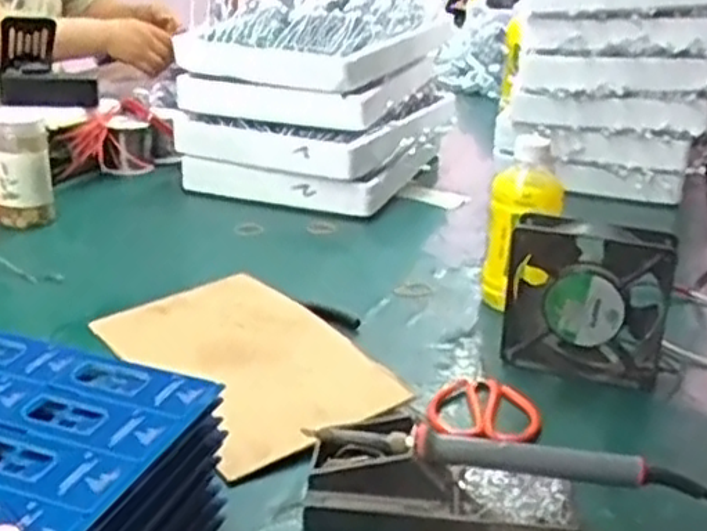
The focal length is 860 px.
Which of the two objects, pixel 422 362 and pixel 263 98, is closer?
pixel 422 362

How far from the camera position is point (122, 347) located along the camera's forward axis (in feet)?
2.333

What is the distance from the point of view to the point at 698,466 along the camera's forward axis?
0.602 m

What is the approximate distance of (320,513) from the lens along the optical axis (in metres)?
0.514

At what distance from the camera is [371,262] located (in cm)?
102.3

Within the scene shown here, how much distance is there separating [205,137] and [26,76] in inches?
10.58

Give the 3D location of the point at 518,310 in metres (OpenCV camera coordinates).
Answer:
(0.135, 0.037, 0.709)

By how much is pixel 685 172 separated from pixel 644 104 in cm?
10.1

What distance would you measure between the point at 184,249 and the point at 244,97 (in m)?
0.215

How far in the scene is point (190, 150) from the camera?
3.456 ft

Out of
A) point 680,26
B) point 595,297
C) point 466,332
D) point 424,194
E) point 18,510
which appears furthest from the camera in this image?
point 424,194

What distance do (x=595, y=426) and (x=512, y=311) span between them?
0.392 feet

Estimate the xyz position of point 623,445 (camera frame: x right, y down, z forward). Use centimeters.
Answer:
(19.6, 13.1, 62.9)

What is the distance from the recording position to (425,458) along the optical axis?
1.680 feet

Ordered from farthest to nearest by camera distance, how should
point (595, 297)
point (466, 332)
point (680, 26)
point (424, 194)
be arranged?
1. point (424, 194)
2. point (680, 26)
3. point (466, 332)
4. point (595, 297)

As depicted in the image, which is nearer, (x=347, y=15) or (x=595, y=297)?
(x=595, y=297)

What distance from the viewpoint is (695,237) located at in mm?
1111

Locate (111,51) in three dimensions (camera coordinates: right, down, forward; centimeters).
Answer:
(-43.2, -38.1, 153.5)

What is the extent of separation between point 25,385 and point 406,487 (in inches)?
9.05

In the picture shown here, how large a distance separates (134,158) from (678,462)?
799mm

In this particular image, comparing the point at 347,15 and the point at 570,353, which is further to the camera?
the point at 347,15

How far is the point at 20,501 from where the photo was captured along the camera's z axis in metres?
0.412

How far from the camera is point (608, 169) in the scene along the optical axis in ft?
3.638
